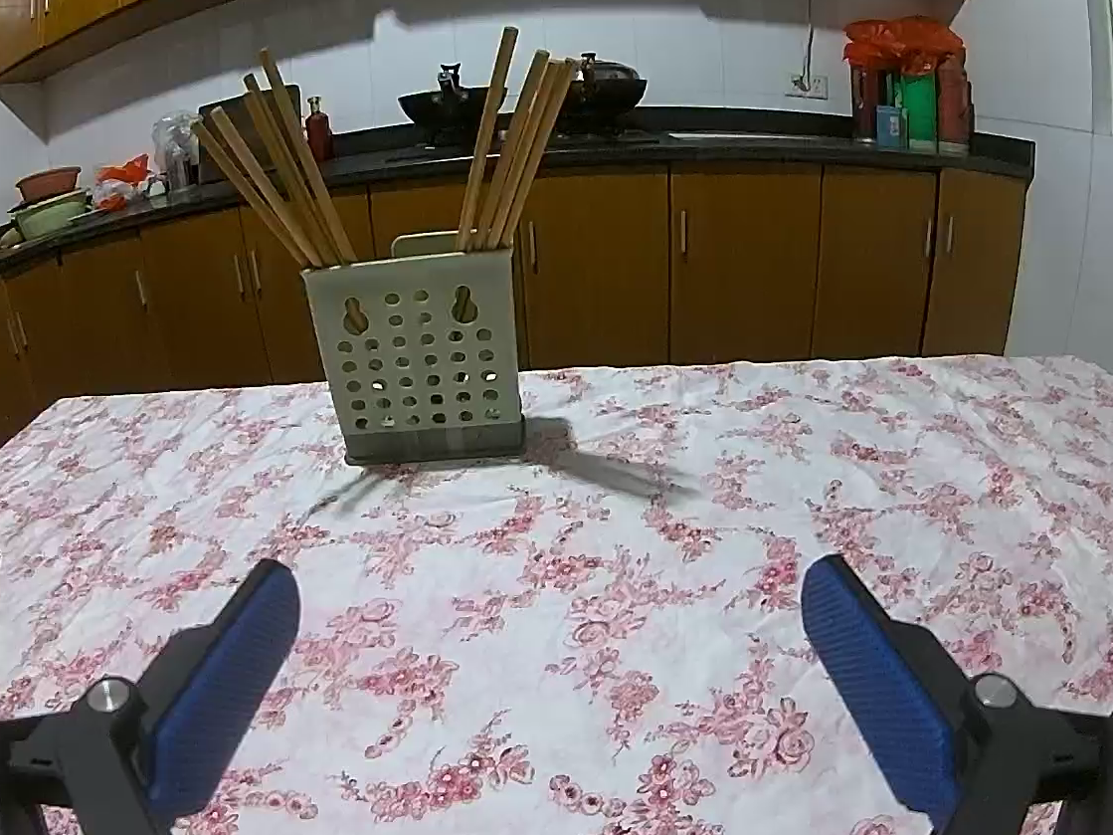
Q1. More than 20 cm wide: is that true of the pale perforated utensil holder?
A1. No

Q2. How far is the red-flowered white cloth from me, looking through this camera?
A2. 20.7 cm

